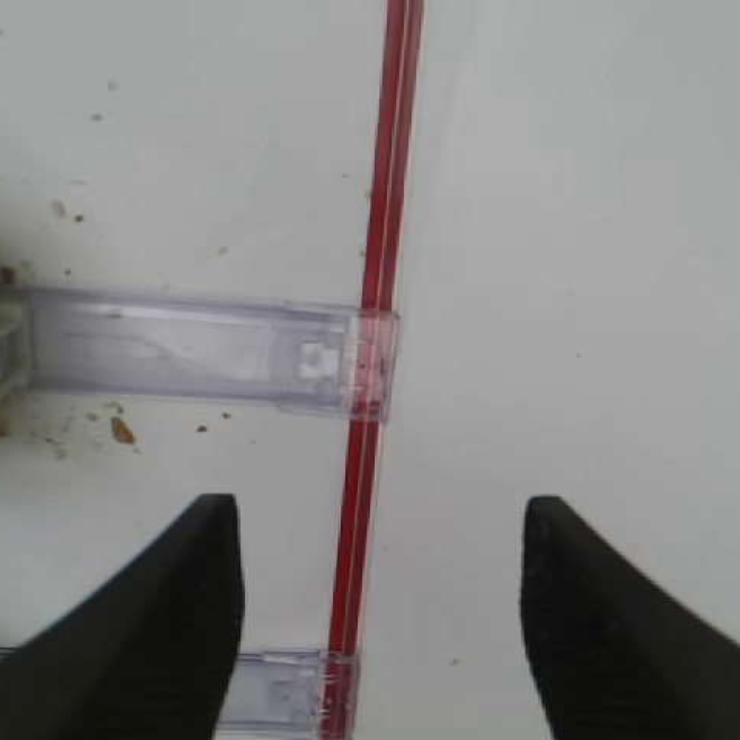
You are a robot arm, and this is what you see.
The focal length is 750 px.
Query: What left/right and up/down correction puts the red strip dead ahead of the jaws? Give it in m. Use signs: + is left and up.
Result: 0.001, 0.008
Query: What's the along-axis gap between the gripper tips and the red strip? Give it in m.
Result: 0.135
